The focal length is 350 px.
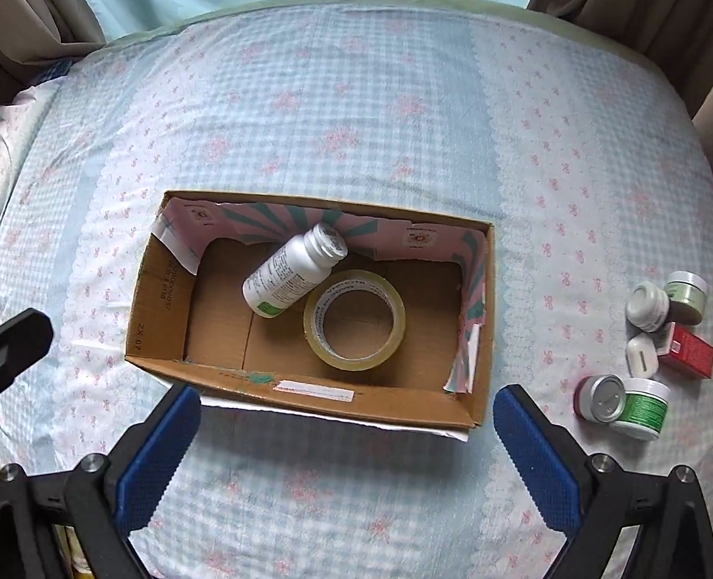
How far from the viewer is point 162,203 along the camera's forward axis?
29.8 centimetres

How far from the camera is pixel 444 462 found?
12.43 inches

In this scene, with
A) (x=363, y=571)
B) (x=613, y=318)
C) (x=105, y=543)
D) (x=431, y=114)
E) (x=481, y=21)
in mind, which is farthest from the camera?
(x=481, y=21)

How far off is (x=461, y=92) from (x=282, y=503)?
56.1 cm

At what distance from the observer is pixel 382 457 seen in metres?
0.322

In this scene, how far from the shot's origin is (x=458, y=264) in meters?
0.359

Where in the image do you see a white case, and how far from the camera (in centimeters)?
(640,352), 30.5 centimeters

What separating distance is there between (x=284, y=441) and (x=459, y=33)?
64.5cm

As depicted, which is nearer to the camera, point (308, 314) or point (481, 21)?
point (308, 314)

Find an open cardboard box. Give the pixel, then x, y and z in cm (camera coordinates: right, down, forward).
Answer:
(156, 322), at (-20.0, 3.3, 30.6)

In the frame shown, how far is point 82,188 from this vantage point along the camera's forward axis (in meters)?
0.440

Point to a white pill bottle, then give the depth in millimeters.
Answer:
(291, 272), 304 millimeters

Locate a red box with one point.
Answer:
(688, 350)

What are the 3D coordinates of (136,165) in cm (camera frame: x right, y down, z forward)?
(-34.0, -19.4, 43.5)

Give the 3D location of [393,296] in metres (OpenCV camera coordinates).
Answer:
(0.035, 0.007, 0.320)

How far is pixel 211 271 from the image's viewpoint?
37.6cm

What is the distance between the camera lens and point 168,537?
0.299 m

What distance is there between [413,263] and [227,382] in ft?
0.717

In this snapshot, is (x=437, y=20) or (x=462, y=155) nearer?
(x=462, y=155)

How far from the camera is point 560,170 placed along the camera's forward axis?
0.377 meters

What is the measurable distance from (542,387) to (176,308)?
1.327 ft
